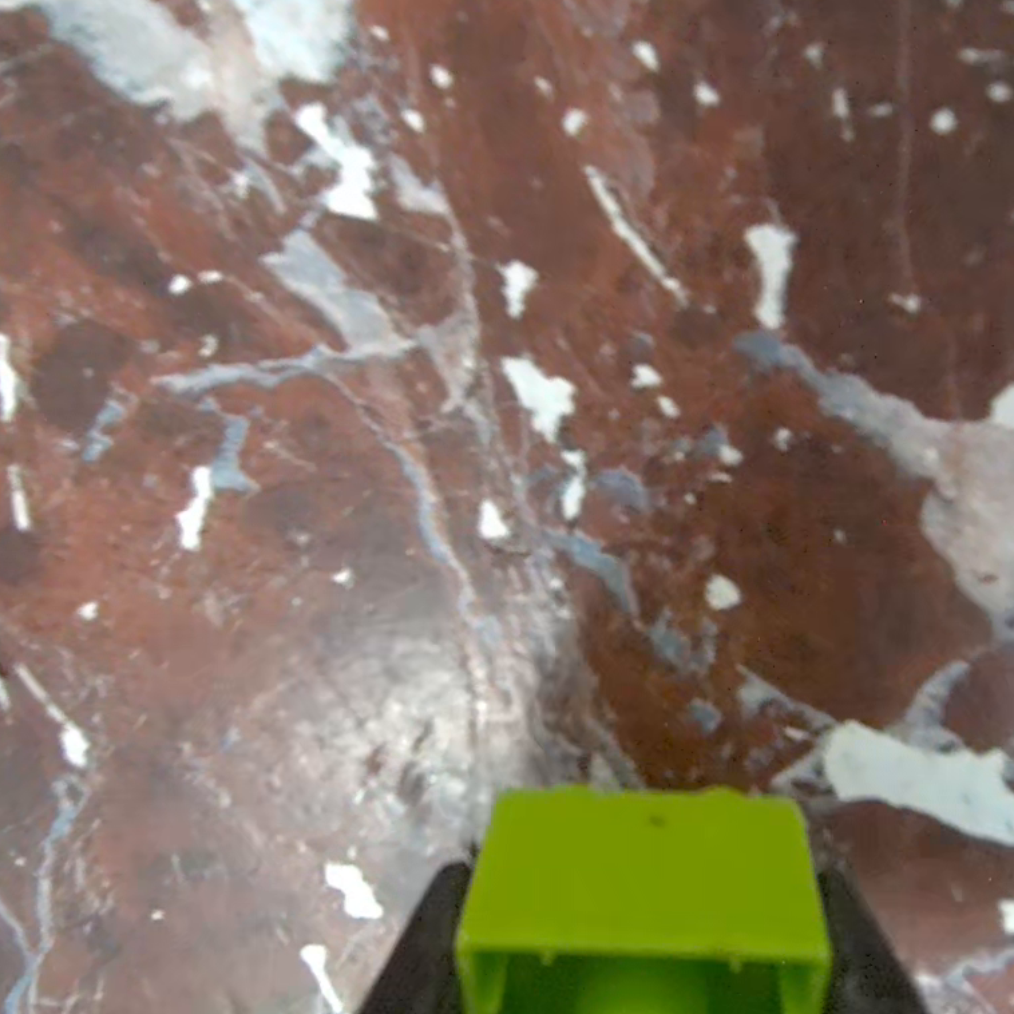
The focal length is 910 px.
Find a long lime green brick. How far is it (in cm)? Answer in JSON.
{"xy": [640, 930], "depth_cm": 7.5}
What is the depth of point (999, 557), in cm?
9.8
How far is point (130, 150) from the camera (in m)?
0.10
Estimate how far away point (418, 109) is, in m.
0.10
